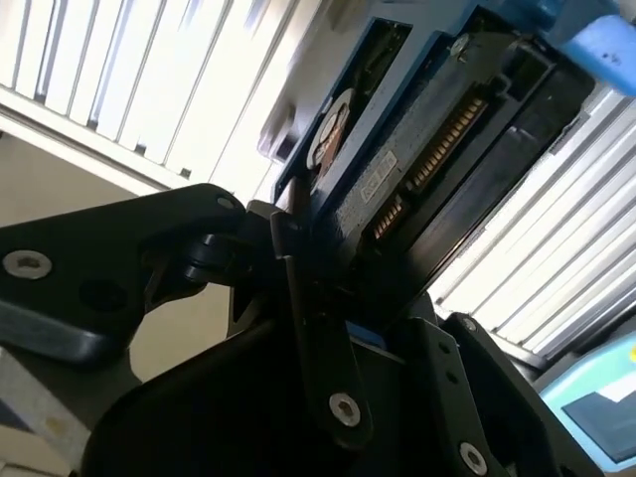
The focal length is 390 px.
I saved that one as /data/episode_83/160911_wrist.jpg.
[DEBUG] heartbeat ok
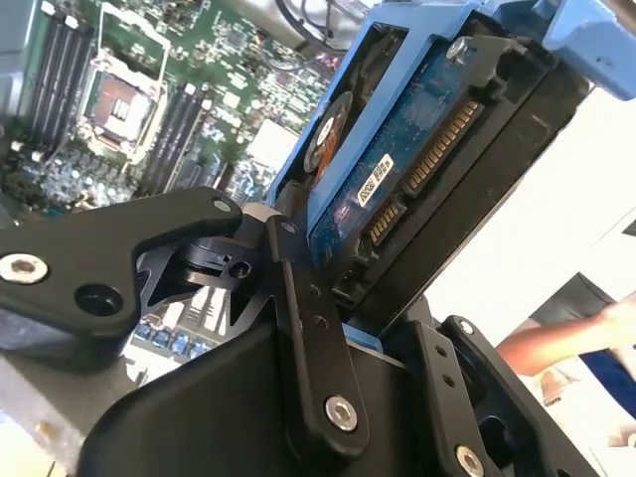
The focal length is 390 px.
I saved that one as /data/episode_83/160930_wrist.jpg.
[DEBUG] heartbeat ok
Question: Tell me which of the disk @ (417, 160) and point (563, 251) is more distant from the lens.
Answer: point (563, 251)

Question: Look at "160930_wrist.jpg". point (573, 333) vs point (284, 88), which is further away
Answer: point (573, 333)

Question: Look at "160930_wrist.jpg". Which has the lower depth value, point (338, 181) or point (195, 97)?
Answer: point (338, 181)

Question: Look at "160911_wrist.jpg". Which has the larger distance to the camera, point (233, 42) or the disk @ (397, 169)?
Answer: point (233, 42)

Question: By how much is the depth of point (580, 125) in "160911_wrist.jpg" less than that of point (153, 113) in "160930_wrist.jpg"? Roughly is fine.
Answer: 10 cm

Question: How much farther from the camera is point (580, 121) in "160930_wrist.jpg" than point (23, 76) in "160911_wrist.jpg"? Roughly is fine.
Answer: 15 cm

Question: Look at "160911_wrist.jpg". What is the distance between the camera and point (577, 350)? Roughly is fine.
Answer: 43 cm

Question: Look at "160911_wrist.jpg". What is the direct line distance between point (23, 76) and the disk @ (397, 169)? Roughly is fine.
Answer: 33 cm

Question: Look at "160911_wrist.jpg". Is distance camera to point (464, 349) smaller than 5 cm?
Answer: nope

